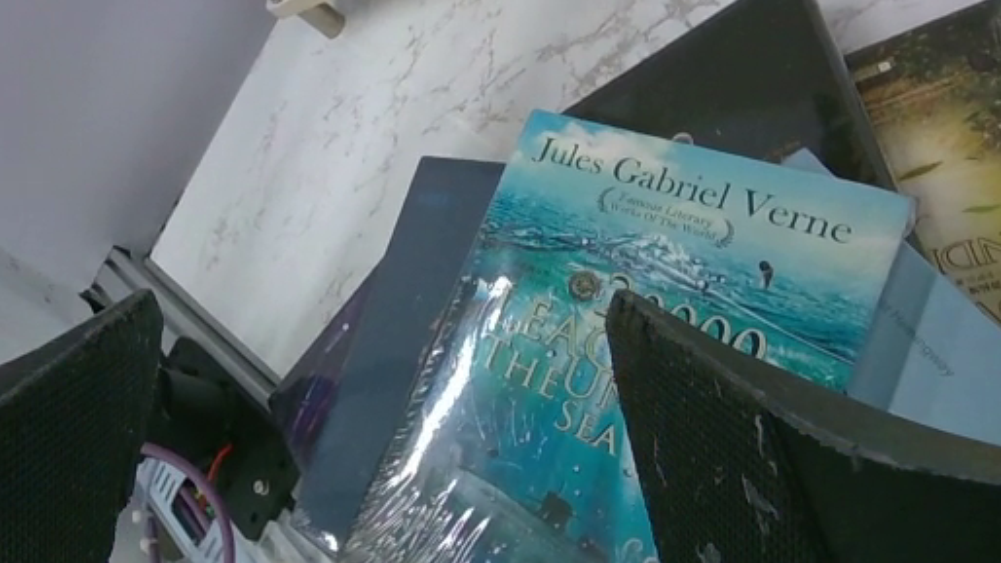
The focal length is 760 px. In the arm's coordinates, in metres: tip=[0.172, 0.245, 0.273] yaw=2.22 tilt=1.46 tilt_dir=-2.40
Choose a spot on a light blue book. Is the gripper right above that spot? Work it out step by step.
Light blue book: at (935, 363)
Where the gripper would land: (791, 499)
Offset right in the picture ≈ 0.071 m
Offset up in the picture ≈ 0.026 m
Picture right, in the arm's axes = (cos(yaw), sin(yaw)) = (cos(2.22), sin(2.22)) = (-0.605, 0.797)
Picture up, in the arm's axes = (-sin(yaw), cos(yaw)) = (-0.797, -0.605)
Move = offset right × picture right + offset up × picture up = 0.071 × (-0.605, 0.797) + 0.026 × (-0.797, -0.605) = (-0.064, 0.041) m
Goal = tip + move = (0.172, 0.245) + (-0.064, 0.041) = (0.108, 0.286) m
Length of the move = √((-0.064)² + 0.041²) = 0.076 m
Lined up (within 0.02 m)? 0.076 ≥ 0.02, so no
